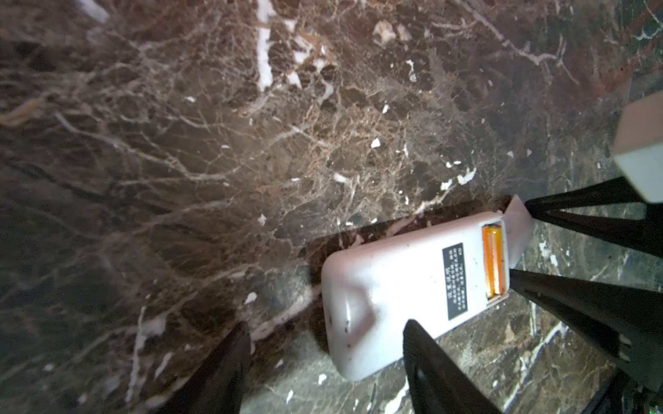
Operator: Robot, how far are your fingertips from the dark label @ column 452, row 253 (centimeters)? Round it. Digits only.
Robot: 8
